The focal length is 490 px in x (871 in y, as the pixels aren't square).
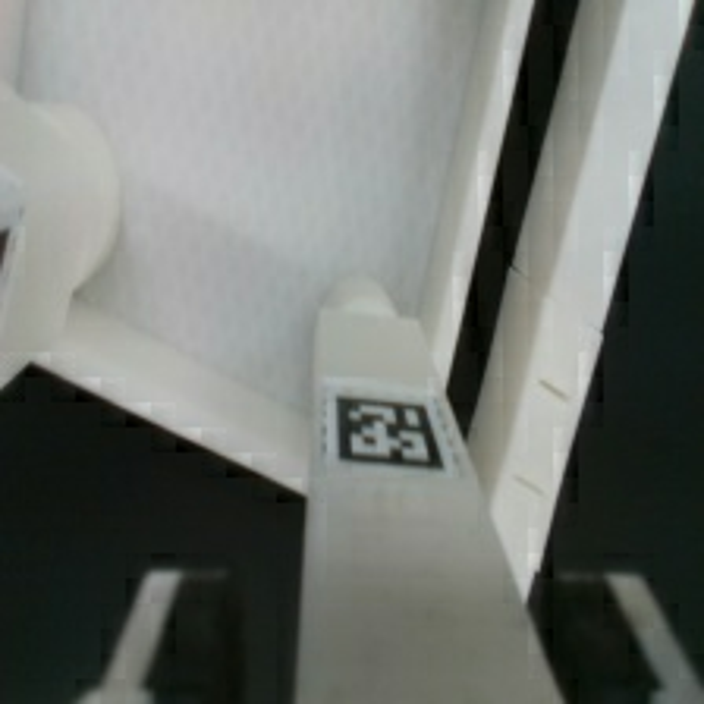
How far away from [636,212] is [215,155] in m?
0.157

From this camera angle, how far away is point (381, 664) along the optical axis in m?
0.062

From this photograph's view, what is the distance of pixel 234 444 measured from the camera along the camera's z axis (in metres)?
0.158

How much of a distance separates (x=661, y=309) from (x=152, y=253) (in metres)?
0.194

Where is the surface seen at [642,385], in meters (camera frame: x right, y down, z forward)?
(0.116, 0.009, 0.202)

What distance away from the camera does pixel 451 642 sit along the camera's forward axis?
0.216 feet

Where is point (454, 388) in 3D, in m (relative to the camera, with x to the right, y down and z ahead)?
(0.038, 0.009, 0.195)

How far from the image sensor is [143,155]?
0.553 ft

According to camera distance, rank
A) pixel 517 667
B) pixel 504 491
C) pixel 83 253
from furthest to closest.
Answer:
pixel 504 491, pixel 83 253, pixel 517 667

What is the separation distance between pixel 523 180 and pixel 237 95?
0.105 m

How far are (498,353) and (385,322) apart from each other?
6.1 centimetres

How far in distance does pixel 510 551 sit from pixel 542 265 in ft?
0.186

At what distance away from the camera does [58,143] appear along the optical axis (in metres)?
0.135

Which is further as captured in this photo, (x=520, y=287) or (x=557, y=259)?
(x=520, y=287)

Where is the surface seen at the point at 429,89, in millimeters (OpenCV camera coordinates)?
(25, -51, 175)

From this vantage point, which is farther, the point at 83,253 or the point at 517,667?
the point at 83,253

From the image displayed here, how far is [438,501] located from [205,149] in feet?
0.390

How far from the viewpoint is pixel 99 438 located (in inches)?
7.24

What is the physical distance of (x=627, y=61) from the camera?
0.152m

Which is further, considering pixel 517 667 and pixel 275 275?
pixel 275 275

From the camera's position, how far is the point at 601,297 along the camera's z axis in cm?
16.2

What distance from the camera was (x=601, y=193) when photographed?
157 mm

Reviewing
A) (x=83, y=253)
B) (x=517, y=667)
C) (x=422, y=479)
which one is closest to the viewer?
(x=517, y=667)
